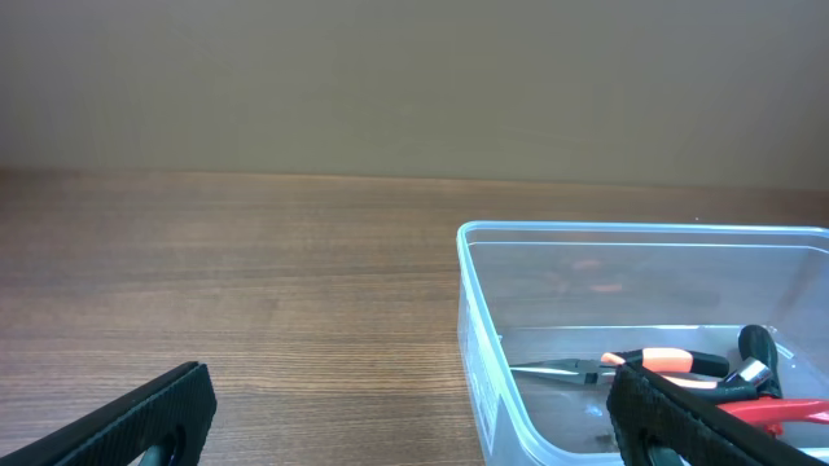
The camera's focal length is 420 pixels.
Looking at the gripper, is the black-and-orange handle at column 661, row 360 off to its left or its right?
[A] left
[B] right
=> [B]
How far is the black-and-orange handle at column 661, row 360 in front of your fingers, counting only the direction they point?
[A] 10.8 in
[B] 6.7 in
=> [B]
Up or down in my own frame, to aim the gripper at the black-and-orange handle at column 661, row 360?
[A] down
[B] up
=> [A]
